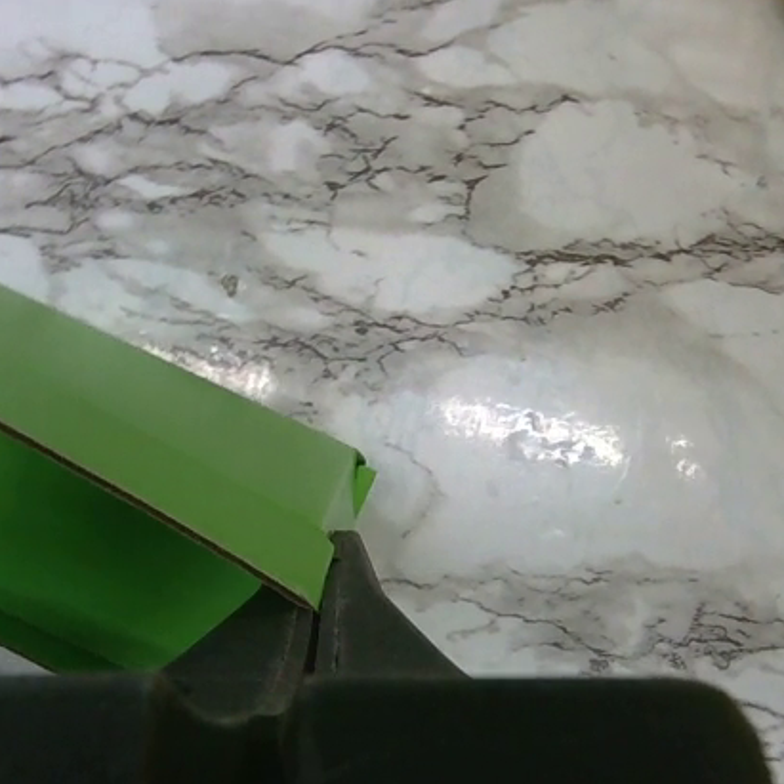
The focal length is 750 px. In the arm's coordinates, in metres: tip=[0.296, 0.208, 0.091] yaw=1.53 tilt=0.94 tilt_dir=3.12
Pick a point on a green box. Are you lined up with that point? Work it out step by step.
Green box: pixel (23, 475)
Spot straight below the gripper: (345, 535)
Error right in the picture ≈ -0.090 m
Error up in the picture ≈ 0.018 m
Picture right, in the arm's axes = (cos(yaw), sin(yaw)) = (cos(1.53), sin(1.53)) = (0.041, 0.999)
Picture up, in the arm's axes = (-sin(yaw), cos(yaw)) = (-0.999, 0.041)
Move = error right × picture right + error up × picture up = -0.090 × (0.041, 0.999) + 0.018 × (-0.999, 0.041) = (-0.022, -0.089) m
Goal = tip + move = (0.296, 0.208) + (-0.022, -0.089) = (0.274, 0.119) m
Distance to move = √((-0.022)² + (-0.089)²) = 0.092 m
Lined up (within 0.02 m)? 0.092 ≥ 0.02, so no
